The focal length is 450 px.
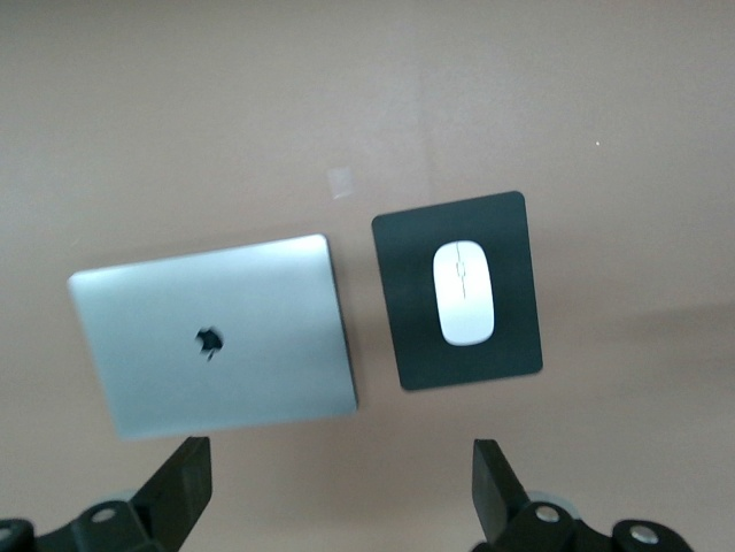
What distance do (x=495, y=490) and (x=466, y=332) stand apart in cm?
37.6

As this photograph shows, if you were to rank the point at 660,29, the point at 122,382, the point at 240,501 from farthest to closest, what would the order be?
1. the point at 240,501
2. the point at 122,382
3. the point at 660,29

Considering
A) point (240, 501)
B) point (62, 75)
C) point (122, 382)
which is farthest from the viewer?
point (240, 501)

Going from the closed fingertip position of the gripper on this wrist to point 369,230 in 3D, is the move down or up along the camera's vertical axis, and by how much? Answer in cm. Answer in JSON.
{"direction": "up", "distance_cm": 11.7}

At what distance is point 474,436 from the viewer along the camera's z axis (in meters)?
0.526

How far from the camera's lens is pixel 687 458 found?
515mm

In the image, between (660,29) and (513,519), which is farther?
(660,29)

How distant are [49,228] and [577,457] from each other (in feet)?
2.189

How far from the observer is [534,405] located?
51.3 cm

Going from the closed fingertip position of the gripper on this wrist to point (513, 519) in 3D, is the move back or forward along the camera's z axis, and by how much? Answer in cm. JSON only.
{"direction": "back", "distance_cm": 5.8}

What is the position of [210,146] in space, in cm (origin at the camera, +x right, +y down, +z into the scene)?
(-17.1, -14.3, 47.2)

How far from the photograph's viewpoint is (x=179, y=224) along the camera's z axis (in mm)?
492

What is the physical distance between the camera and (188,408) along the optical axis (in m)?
0.534

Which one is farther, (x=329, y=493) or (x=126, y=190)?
(x=329, y=493)

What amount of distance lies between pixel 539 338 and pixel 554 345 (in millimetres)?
19

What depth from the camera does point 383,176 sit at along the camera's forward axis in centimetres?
46.8

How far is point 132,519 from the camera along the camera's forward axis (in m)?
0.104

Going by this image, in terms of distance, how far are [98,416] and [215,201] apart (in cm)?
31.5

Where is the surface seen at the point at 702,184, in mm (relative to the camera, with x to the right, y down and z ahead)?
(338, -98, 451)

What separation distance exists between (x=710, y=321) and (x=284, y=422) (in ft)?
1.621

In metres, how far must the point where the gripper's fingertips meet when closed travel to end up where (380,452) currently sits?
0.401

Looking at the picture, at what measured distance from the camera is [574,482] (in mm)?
531

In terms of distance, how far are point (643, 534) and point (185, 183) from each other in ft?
1.621

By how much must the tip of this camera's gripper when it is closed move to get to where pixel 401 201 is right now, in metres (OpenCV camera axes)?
(0.042, -0.146, 0.309)

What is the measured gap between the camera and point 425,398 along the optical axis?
0.519 m

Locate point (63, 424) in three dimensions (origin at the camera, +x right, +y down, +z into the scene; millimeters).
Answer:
(-388, 182, 557)

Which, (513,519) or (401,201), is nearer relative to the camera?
(513,519)
